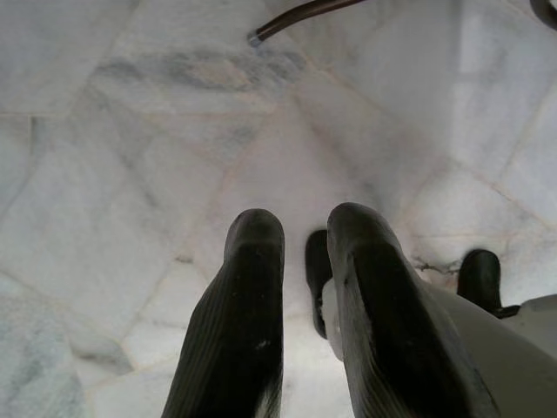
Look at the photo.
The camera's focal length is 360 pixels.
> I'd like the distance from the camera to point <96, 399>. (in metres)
0.659 m.
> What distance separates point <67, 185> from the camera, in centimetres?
65.8 cm.
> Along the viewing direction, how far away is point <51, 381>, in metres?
0.660 m.
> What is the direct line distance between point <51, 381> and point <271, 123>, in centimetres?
63.7 cm.
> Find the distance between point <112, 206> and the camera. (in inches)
25.8 in.
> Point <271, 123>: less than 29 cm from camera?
No.
